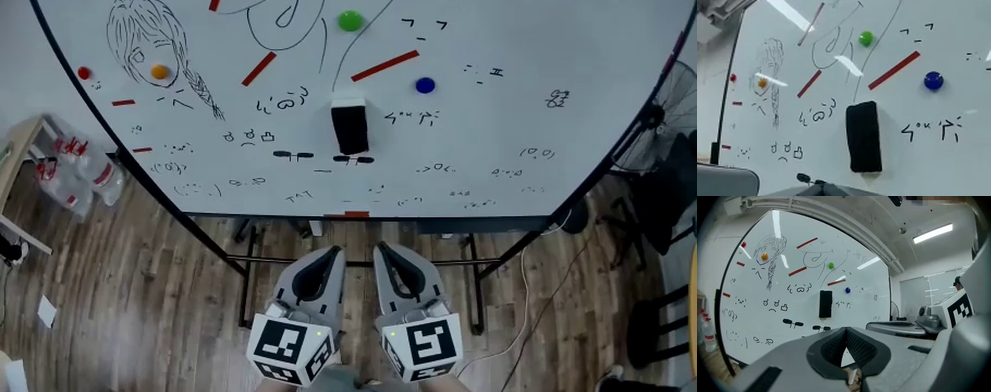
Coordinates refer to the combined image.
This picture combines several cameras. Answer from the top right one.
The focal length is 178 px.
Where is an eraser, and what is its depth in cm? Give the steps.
Position in the image: (863, 138)
Opposite edges: (860, 103), (866, 172)
Size in pixels = √((866 - 860)² + (172 - 103)²) = 69 px
True size ≈ 11.3 cm
Depth = focal length · true size / size in pixels = 178 · 11.3 / 69 = 29.2 cm
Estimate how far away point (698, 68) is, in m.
3.587
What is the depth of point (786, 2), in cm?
53.1
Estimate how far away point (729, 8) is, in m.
2.141
